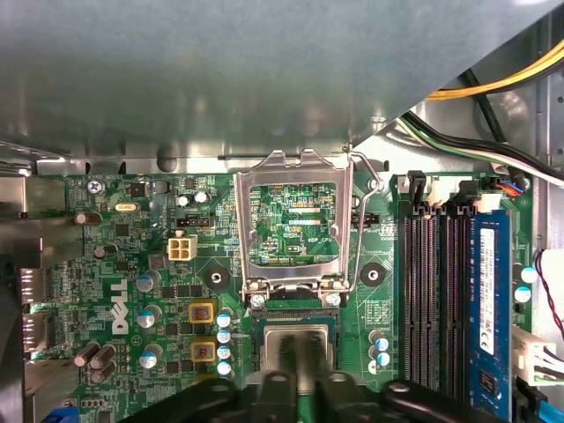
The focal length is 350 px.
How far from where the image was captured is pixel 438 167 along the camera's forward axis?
17.6 cm

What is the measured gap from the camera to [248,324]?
0.167 meters

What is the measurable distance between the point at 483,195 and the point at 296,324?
10.1 cm

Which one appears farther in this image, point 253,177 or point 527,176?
point 527,176

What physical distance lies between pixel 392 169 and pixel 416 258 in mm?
46

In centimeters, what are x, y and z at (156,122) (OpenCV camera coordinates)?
(-3.6, -2.7, 9.9)

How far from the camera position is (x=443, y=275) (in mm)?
166

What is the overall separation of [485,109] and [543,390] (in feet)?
0.499

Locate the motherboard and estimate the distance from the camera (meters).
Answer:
[133,265], 0.165 meters

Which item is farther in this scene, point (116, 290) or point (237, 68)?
point (116, 290)

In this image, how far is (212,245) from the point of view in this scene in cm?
16.6

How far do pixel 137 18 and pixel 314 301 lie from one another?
0.145 metres

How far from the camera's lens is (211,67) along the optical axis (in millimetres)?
61

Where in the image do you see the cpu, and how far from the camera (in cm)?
(269,338), 15.5 cm

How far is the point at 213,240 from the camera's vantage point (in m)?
0.166

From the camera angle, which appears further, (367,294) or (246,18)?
(367,294)

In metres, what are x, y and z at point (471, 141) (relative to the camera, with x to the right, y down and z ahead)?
(0.091, -0.036, 0.167)

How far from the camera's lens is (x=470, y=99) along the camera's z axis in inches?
7.01

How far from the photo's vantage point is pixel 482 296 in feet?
0.499
